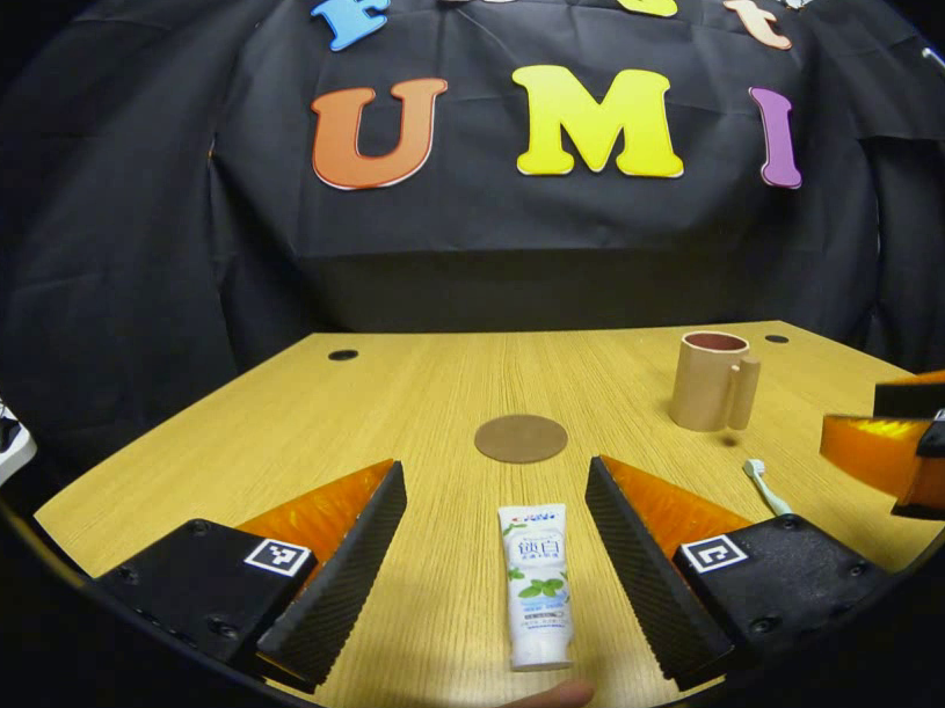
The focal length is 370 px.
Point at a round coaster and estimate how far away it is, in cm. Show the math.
Position in the image: (517, 439)
Edge pixels: (474, 439), (567, 439)
Size in pixels = 567 - 474 = 93 px
Real size ≈ 9.1 cm
Distance from the camera = focal length × real size / size in pixels = 370 × 9.1 / 93 = 36.2 cm
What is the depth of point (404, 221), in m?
0.71
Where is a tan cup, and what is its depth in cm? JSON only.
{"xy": [718, 370], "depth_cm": 31.9}
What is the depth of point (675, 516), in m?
0.09
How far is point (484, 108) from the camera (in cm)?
69.0
